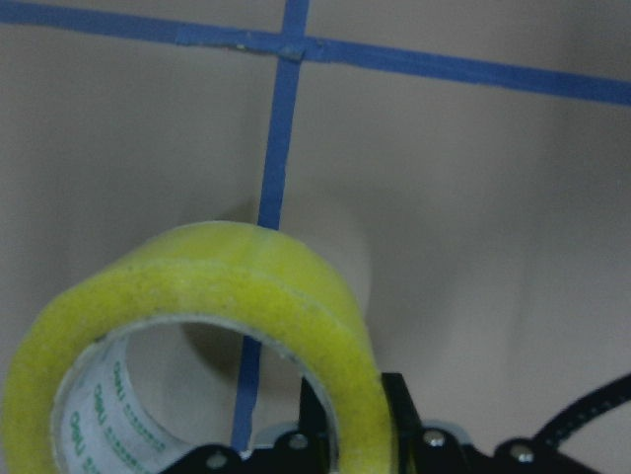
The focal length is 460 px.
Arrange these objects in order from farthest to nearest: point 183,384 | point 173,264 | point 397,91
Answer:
1. point 183,384
2. point 397,91
3. point 173,264

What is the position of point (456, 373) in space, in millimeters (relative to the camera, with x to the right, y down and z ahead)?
(66, 64, 217)

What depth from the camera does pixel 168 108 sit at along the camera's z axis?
20.3cm

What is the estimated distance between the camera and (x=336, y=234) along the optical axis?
209 mm

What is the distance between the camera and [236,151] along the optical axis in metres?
0.204

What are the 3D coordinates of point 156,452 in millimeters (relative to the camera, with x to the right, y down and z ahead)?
(-60, 80, 171)

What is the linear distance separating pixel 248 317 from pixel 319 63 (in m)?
0.126

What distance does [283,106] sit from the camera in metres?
0.201

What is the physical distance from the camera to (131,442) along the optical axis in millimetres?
164

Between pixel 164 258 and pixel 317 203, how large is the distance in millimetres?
95

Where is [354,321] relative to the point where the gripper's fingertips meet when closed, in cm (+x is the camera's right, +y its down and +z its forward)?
(0.2, -2.7, 1.1)

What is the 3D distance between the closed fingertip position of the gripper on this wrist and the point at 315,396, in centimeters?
2.6

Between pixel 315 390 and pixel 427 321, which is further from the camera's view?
pixel 427 321

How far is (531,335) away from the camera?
8.41 inches

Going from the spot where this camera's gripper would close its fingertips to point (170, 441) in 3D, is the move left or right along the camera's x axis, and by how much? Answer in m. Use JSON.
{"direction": "left", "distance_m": 0.072}

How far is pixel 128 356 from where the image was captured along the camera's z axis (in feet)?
0.721

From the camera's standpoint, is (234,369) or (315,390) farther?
(234,369)

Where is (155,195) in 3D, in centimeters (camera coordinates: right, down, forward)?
(-7.4, -2.0, 20.8)

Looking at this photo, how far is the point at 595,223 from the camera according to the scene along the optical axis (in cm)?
20.6

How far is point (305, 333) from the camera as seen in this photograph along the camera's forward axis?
0.402 ft

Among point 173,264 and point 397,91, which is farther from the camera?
point 397,91

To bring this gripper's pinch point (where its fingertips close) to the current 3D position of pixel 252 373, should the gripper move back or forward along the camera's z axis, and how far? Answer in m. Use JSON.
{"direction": "forward", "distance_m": 0.059}

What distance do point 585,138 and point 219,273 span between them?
6.79 inches

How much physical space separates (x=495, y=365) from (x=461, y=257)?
5.5 cm

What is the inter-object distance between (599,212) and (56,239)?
0.249 meters

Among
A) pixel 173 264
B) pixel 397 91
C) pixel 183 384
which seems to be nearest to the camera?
pixel 173 264

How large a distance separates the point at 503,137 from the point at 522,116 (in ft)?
0.039
